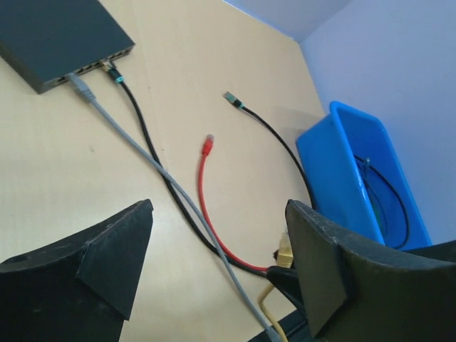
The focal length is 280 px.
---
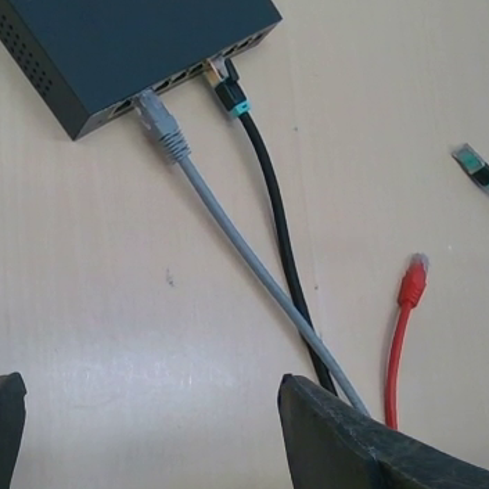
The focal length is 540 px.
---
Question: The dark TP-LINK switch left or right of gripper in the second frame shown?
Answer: left

